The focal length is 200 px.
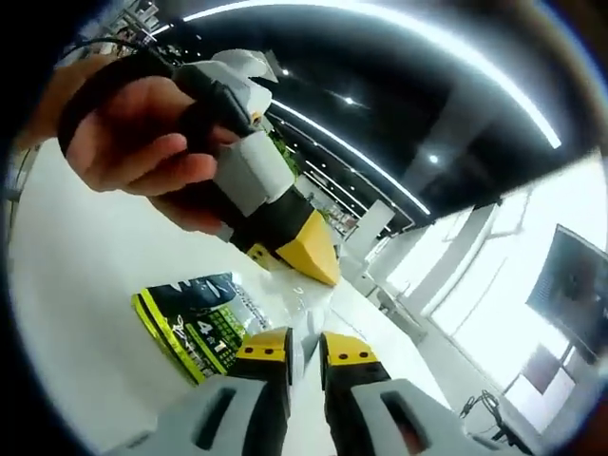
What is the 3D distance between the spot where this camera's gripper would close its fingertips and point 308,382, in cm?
15.0

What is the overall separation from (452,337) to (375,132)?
3211 mm

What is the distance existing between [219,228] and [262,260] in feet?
0.11

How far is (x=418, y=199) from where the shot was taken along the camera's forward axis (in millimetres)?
3793

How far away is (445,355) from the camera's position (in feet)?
3.58

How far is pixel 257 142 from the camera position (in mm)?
80

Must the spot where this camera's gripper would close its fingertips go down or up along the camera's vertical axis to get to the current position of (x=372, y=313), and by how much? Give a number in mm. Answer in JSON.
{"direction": "down", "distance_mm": 285}

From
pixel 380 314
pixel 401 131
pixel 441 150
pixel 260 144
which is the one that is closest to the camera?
pixel 260 144

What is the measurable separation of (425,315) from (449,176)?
216.7 centimetres

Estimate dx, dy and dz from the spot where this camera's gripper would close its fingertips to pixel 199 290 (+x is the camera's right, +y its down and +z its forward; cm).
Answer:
(-13.8, 0.7, 6.3)

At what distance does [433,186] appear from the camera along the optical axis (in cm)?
310.9

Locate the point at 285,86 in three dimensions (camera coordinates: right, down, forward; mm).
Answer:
(-626, -3143, 3419)

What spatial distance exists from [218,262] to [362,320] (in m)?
0.49

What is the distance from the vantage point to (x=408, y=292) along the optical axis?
2.62 m

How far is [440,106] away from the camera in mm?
1700

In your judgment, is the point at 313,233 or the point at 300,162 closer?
the point at 313,233

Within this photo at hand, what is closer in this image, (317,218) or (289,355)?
(289,355)

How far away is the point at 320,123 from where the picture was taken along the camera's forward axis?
4.00 metres

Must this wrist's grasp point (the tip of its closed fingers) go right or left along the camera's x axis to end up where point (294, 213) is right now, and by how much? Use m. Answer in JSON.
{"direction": "left", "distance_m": 0.021}

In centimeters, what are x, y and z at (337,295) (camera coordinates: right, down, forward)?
(7.5, 20.2, 63.3)

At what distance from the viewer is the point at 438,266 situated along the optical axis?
7.604ft

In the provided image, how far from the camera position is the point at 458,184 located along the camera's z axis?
2.55 metres

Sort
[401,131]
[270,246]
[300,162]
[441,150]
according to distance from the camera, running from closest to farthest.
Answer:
1. [270,246]
2. [441,150]
3. [401,131]
4. [300,162]

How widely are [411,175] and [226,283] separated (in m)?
3.85

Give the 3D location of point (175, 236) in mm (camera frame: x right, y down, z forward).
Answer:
(-204, 3, 243)

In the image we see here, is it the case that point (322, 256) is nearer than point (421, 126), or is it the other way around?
point (322, 256)

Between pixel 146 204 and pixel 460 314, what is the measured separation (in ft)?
6.92
